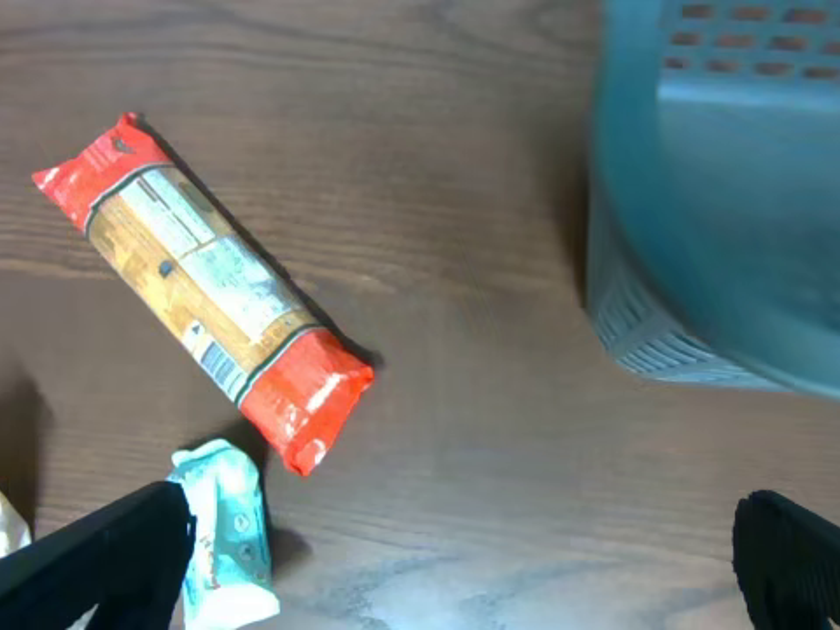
[request] Need to align with the teal pack at column 231, row 601: what's my horizontal and vertical correction? Answer in a sentence.
[reply] The sideways and vertical offset from the gripper's axis to the teal pack at column 231, row 601 is 13.2 centimetres to the left and 22.0 centimetres down.
[request] What lateral offset separates the red-ended packet at column 280, row 366 from the gripper's fingertips? Answer in a sentence.
[reply] The side offset from the fingertips to the red-ended packet at column 280, row 366 works out to 11.9 centimetres to the left.
[request] With 10 centimetres more along my pointing direction, would I still be short of the red-ended packet at column 280, row 366?
[reply] Yes
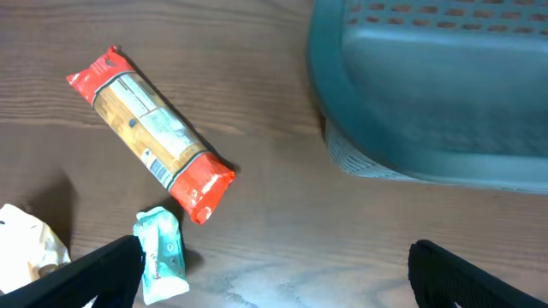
[request] What lateral offset separates the red-ended packet at column 187, row 168 from the gripper's fingertips? Answer in a sentence.
[reply] The side offset from the fingertips to the red-ended packet at column 187, row 168 works out to 11.9 centimetres to the left.
[request] With 18 centimetres more along my pointing direction, would I still be short of the red-ended packet at column 187, row 168?
[reply] Yes
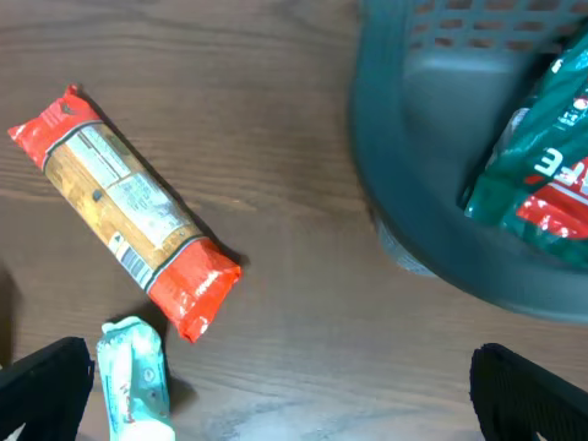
[request] What lateral offset separates the teal pack at column 570, row 189 from the gripper's fingertips? Answer in a sentence.
[reply] The side offset from the fingertips to the teal pack at column 570, row 189 works out to 23.5 centimetres to the right.
[request] With 40 centimetres more along my pointing direction, would I still be short of the teal pack at column 570, row 189?
[reply] No
